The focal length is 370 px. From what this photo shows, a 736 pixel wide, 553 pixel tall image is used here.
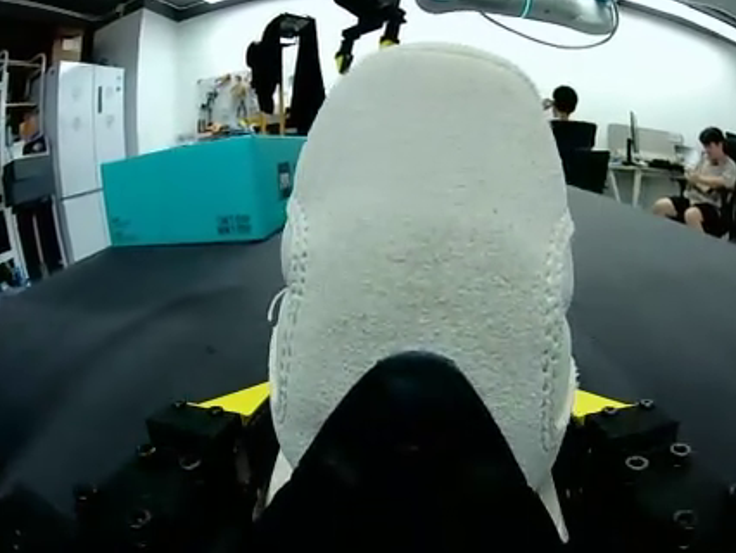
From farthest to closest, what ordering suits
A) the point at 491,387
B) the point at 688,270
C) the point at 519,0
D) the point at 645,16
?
the point at 645,16
the point at 519,0
the point at 688,270
the point at 491,387

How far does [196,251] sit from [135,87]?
3324mm

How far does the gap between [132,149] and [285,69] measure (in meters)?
1.61

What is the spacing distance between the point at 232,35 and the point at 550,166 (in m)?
3.96

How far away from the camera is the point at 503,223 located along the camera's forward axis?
0.06m

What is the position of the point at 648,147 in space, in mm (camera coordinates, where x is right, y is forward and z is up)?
(2682, 2588, 1212)

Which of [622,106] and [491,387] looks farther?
[622,106]

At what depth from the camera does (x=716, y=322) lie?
6.68 inches

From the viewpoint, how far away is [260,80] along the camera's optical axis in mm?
2144

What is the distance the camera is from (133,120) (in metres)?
2.63

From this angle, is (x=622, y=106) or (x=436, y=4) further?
(x=622, y=106)

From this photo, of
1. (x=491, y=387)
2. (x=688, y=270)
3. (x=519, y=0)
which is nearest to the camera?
(x=491, y=387)

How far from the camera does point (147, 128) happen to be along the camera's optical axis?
2.80m

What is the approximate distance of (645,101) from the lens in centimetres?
251.8

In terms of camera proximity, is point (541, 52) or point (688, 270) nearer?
point (688, 270)

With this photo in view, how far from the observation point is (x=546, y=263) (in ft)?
0.20

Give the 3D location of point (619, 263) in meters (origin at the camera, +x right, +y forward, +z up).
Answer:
(0.249, 0.302, 0.009)

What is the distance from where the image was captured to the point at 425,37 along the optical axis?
2.67 m

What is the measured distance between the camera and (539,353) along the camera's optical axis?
0.194 ft

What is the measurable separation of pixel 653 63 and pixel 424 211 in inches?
166.26

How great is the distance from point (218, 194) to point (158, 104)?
3.46 meters

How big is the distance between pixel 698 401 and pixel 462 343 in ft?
0.53

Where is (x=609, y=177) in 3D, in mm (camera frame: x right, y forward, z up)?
(1949, 2422, 790)
